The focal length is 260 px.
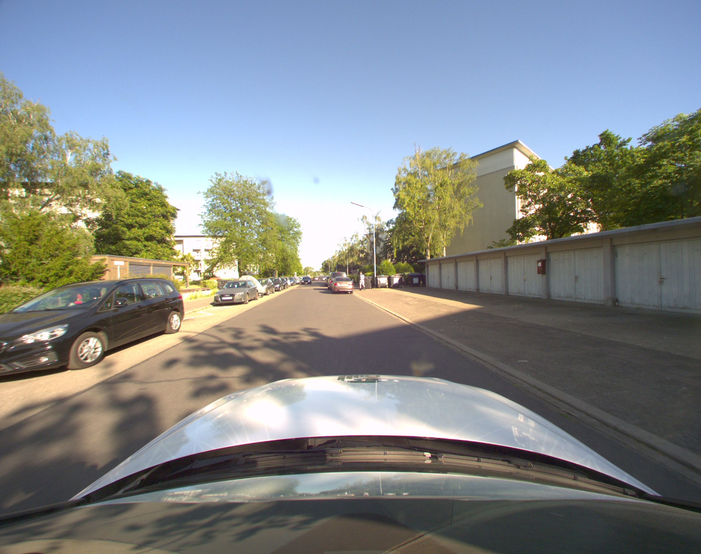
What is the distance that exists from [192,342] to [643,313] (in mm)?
13225

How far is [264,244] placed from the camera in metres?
42.3

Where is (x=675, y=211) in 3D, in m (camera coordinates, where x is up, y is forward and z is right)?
(3.82, 15.94, 19.49)

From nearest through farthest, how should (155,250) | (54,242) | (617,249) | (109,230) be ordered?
(617,249) → (54,242) → (109,230) → (155,250)

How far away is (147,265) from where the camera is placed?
2177 centimetres

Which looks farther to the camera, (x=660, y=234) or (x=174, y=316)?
(x=660, y=234)

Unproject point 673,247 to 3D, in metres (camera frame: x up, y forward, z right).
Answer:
(0.86, 8.24, 10.00)

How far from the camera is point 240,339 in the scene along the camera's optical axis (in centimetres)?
653

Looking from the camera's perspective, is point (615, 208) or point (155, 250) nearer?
point (615, 208)

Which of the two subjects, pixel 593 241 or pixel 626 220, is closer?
pixel 593 241

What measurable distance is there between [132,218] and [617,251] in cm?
3918

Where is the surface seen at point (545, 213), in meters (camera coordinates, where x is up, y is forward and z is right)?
(4.66, 19.89, 14.39)

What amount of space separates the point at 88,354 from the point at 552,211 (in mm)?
27089

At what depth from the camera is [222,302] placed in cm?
1461

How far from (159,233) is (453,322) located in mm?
33888

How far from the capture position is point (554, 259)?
12.4 metres

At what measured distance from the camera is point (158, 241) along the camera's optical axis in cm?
3118

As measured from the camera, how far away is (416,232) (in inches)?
1308

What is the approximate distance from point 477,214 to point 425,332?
32234 millimetres

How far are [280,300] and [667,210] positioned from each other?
2305 centimetres

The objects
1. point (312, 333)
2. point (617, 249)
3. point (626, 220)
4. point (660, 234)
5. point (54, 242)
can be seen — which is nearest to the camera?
point (312, 333)

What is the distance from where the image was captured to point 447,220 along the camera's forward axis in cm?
3121

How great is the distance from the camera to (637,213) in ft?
50.6
